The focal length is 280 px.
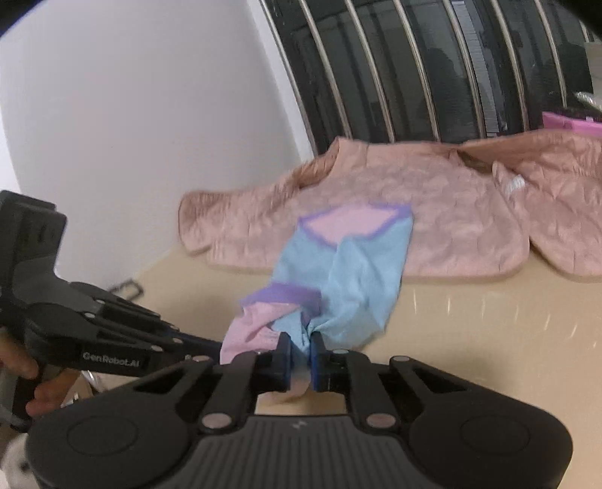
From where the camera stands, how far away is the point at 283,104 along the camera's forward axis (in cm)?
91.2

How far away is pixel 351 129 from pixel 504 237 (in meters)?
0.66

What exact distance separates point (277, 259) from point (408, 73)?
0.67m

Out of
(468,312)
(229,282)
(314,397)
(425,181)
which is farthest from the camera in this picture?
(425,181)

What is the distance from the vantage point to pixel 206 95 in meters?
0.66

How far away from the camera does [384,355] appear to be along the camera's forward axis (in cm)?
21.1

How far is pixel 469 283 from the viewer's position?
0.810 feet

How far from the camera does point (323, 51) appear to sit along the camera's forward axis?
63.5 centimetres

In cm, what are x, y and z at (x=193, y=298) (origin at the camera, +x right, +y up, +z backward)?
(-16.1, -3.6, -39.0)

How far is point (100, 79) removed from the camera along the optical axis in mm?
403

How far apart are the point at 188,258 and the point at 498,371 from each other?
1.807 feet

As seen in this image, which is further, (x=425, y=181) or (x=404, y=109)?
(x=404, y=109)

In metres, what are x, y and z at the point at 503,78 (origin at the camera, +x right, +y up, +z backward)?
(0.557, 0.545, -0.477)

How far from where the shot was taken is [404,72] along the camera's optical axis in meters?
0.60

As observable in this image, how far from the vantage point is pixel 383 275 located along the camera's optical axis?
0.28 m

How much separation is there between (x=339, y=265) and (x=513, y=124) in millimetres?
724

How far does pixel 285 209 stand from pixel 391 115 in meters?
0.45

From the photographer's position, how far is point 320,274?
31.6 cm

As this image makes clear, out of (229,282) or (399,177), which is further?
(399,177)

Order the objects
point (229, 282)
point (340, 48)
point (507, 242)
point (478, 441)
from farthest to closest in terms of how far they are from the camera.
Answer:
point (340, 48), point (229, 282), point (507, 242), point (478, 441)

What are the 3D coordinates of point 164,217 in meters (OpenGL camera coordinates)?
(-0.341, 0.138, -0.621)

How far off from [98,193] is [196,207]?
0.876ft

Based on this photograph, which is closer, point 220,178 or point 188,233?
point 188,233
